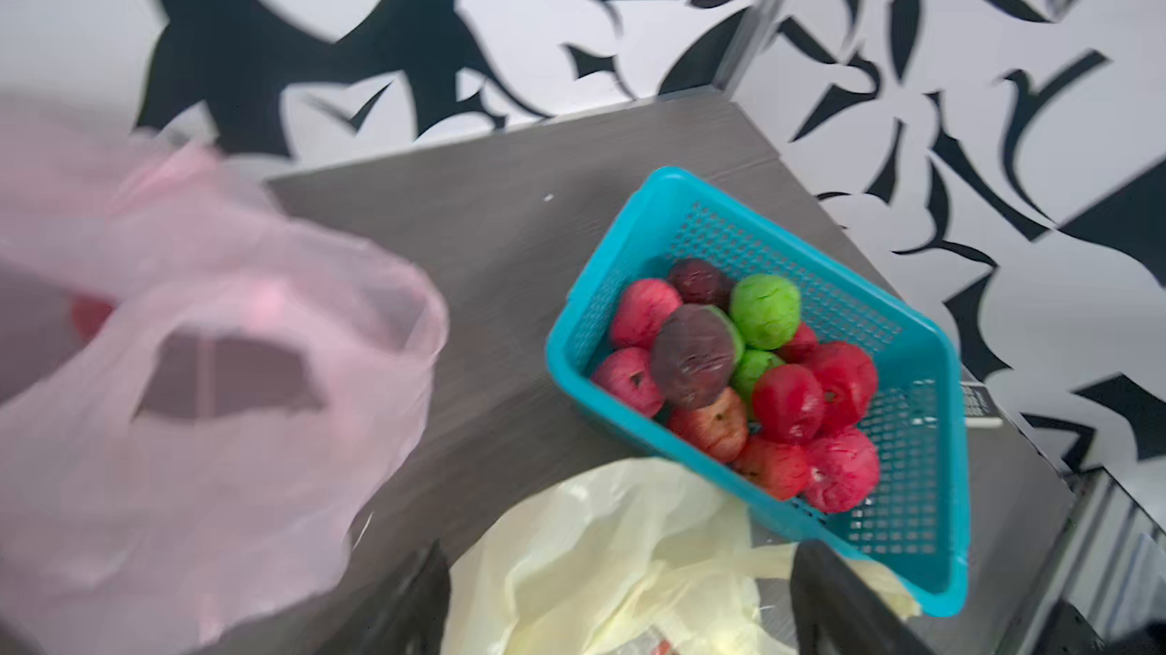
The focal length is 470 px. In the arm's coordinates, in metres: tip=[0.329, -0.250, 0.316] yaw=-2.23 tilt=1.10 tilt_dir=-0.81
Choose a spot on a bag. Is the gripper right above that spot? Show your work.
Bag: at (606, 616)
Where the gripper would land: (508, 624)
Error right in the image ≈ 0.051 m
Error up in the image ≈ 0.005 m
Image right, in the arm's axes = (cos(yaw), sin(yaw)) = (cos(-2.23), sin(-2.23)) = (-0.612, -0.790)
Image up, in the arm's axes = (-sin(yaw), cos(yaw)) = (0.790, -0.612)
Move = error right * image right + error up * image up = 0.051 * (-0.612, -0.790) + 0.005 * (0.790, -0.612) = (-0.027, -0.043) m
New position = tip + move = (0.329, -0.250) + (-0.027, -0.043) = (0.302, -0.293) m
Length of the move = sqrt((-0.027)^2 + (-0.043)^2) = 0.051 m
Lined up (within 0.02 m)? 0.051 >= 0.02, so no
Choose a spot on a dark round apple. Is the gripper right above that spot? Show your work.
Dark round apple: at (694, 345)
Where the gripper would land: (508, 624)
Error right in the image ≈ 0.124 m
Error up in the image ≈ 0.176 m
Image right, in the arm's axes = (cos(yaw), sin(yaw)) = (cos(-2.23), sin(-2.23)) = (-0.612, -0.790)
Image up, in the arm's axes = (-sin(yaw), cos(yaw)) = (0.790, -0.612)
Move = error right * image right + error up * image up = 0.124 * (-0.612, -0.790) + 0.176 * (0.790, -0.612) = (0.063, -0.206) m
New position = tip + move = (0.329, -0.250) + (0.063, -0.206) = (0.392, -0.456) m
Length of the move = sqrt(0.063^2 + (-0.206)^2) = 0.215 m
Lined up (within 0.02 m)? 0.215 >= 0.02, so no
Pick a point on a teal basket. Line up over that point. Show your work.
Teal basket: at (680, 219)
Where the gripper would land: (508, 624)
Error right in the image ≈ 0.147 m
Error up in the image ≈ 0.348 m
Image right, in the arm's axes = (cos(yaw), sin(yaw)) = (cos(-2.23), sin(-2.23)) = (-0.612, -0.790)
Image up, in the arm's axes = (-sin(yaw), cos(yaw)) = (0.790, -0.612)
Move = error right * image right + error up * image up = 0.147 * (-0.612, -0.790) + 0.348 * (0.790, -0.612) = (0.185, -0.329) m
New position = tip + move = (0.329, -0.250) + (0.185, -0.329) = (0.514, -0.579) m
Length of the move = sqrt(0.185^2 + (-0.329)^2) = 0.377 m
Lined up to begin with (within 0.02 m)? 0.377 >= 0.02, so no
